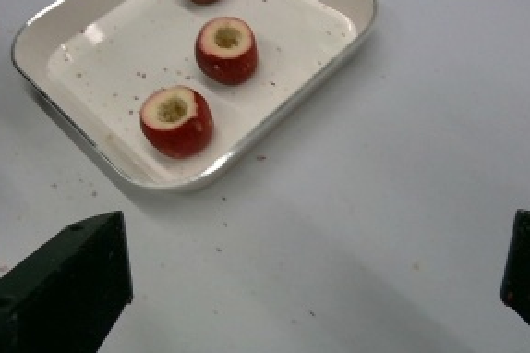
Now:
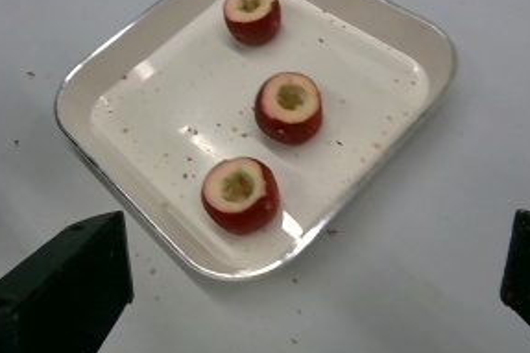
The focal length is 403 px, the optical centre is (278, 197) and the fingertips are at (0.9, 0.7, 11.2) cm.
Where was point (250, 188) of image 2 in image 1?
[183, 112]
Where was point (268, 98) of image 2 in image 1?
[206, 38]
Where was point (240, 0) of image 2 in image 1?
out of view
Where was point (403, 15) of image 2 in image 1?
out of view
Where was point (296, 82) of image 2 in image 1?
[232, 25]
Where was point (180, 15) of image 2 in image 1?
out of view
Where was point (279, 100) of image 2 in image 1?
[217, 41]
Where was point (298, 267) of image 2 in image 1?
[227, 185]
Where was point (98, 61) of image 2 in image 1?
[59, 12]
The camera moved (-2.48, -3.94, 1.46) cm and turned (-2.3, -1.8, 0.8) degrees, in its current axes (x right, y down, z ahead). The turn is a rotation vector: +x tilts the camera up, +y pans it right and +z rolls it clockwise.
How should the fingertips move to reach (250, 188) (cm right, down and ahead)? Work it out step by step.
Same point in image 1: (183, 112)
Lens distortion: small
Without the rotation = (183, 112) rotated by (2.3, 1.8, -0.8) degrees = (194, 97)
Shift in y = 97 − 188 = -91 px
Pixels from centre = 97 − 197 = -100 px
Depth = (focal length × move down − pixels from centre × move ahead) / shift = (403 × (-3.94) − (-100) × 1.46) / (-91) = (-1587.82 − (-146)) / (-91) = -1441.82 / (-91) = 15.8 cm
Right of the camera = (x − centre x) × depth / focal length = (250 − 278) × 15.8 / 403 = -1.1 cm
Down from the camera = (y − centre y) × depth / focal length = (188 − 197) × 15.8 / 403 = -0.4 cm
Offset = (right, down, depth) − fingertips = (-1.1, -0.4, 15.8) − (0.9, 0.7, 11.2) = (-2.0, -1.1, 4.6) cm
Would closing now pinch that exact spot? no
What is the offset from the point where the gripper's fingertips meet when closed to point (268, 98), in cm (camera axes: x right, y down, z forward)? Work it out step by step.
Same point in image 1: (206, 38)
Lens distortion: small
Without the rotation = (206, 38) rotated by (2.3, 1.8, -0.8) degrees = (216, 21)
Shift in y = 21 − 98 = -77 px
Pixels from centre = 21 − 197 = -176 px
Depth = (focal length × move down − pixels from centre × move ahead) / shift = (403 × (-3.94) − (-176) × 1.46) / (-77) = (-1587.82 − (-256.96)) / (-77) = -1330.86 / (-77) = 17.3 cm
Right of the camera = (x − centre x) × depth / focal length = (268 − 278) × 17.3 / 403 = -0.4 cm
Down from the camera = (y − centre y) × depth / focal length = (98 − 197) × 17.3 / 403 = -4.2 cm
Offset = (right, down, depth) − fingertips = (-0.4, -4.2, 17.3) − (0.9, 0.7, 11.2) = (-1.3, -4.9, 6.1) cm
Would closing now pinch that exact spot? no
